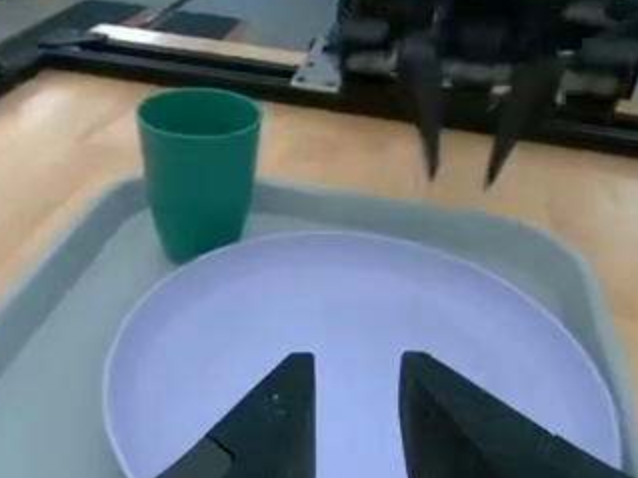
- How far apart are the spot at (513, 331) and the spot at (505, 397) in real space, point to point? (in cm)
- Best guess: 4.6 cm.
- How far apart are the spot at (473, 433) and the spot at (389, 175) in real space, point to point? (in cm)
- Best guess: 52.9 cm.
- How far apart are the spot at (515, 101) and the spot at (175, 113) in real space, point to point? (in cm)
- Best guess: 22.0 cm.
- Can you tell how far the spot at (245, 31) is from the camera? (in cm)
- The depth is 354.5 cm.
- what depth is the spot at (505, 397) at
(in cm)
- I'd say 35.9 cm.
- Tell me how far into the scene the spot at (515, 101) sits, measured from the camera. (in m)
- The spot at (515, 101) sits about 0.413 m away.
